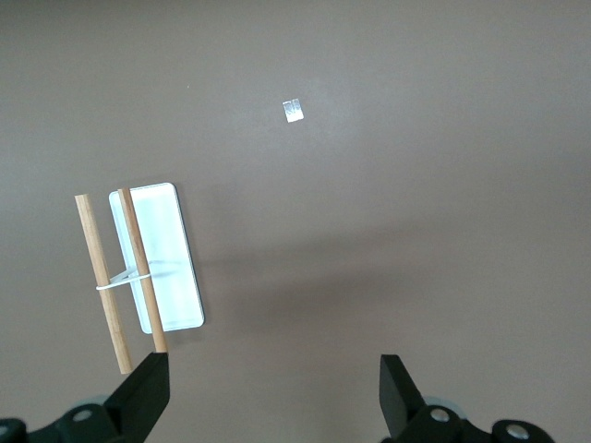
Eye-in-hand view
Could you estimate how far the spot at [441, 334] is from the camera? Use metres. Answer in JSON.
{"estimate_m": 0.587}
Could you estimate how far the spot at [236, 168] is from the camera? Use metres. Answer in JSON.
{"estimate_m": 0.554}
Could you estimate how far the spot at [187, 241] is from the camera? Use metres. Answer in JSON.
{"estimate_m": 0.575}
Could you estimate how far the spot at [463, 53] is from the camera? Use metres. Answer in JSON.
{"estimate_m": 0.516}
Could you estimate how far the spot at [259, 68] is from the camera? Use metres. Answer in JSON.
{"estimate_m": 0.529}
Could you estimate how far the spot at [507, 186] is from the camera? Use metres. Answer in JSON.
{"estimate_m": 0.545}
